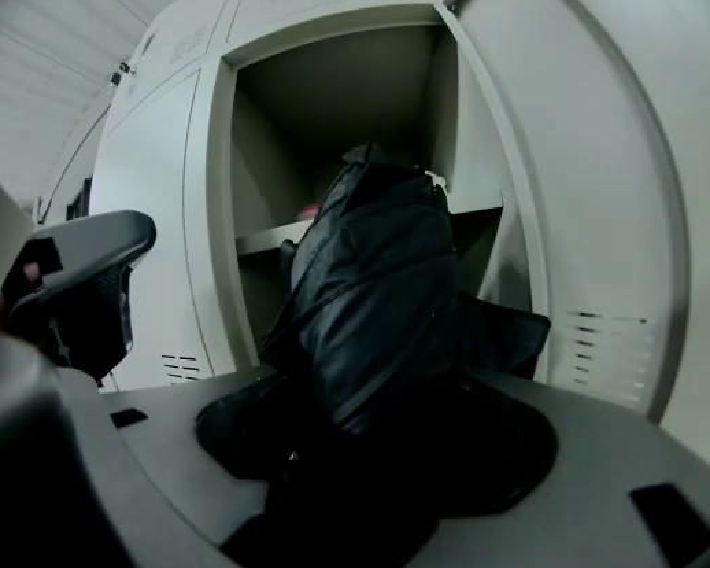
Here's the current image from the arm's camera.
How far is the shelf at pixel <266, 238> located from the point at <210, 124> in centimetres? Answer in JSON.
=> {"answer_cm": 12.7}
i need the depth for the point at <210, 124>
Measure in centimetres. Answer in JSON.
=> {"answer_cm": 14.2}
I'd like the distance from the camera to the shelf at pixel <266, 238>. Measure in centimetres. Answer in JSON.
=> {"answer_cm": 19.9}
Camera distance of the point at <303, 100> in centimetres? Answer in JSON.
=> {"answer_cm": 26.8}
Not the pixel distance, the real one: how far is the point at <226, 159> from the point at <565, 262> in centimetres? Answer in JSON.
=> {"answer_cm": 30.1}
I want the one farther from the camera, the point at <565, 262> or the point at <485, 180>. Answer in JSON.
=> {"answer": "point at <485, 180>"}
Tell me the distance between the point at <485, 180> and the point at <513, 253>. Measure in centimetres. Answer in JSON.
=> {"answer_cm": 8.8}
